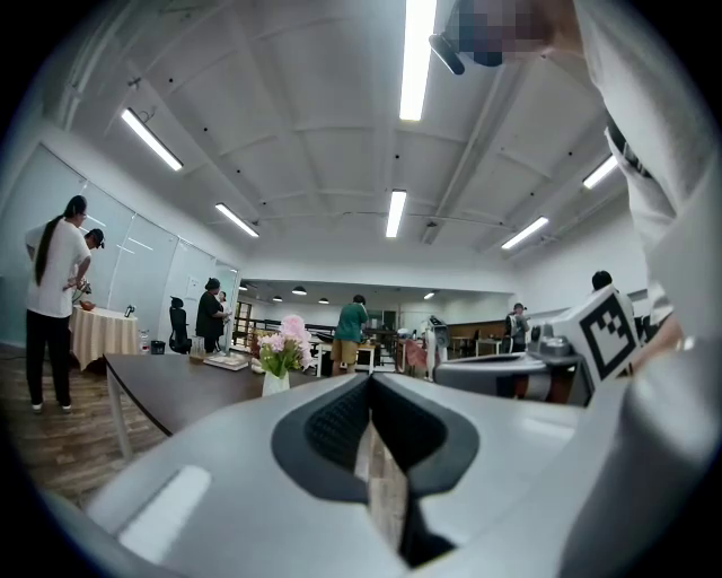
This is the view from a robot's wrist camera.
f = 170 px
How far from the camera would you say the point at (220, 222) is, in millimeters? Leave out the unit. 3049
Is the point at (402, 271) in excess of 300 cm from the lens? yes
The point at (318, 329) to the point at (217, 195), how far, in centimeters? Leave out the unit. 420.3
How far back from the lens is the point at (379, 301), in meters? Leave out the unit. 5.297
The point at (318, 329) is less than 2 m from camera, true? no
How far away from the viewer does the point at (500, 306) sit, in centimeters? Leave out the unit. 449.6
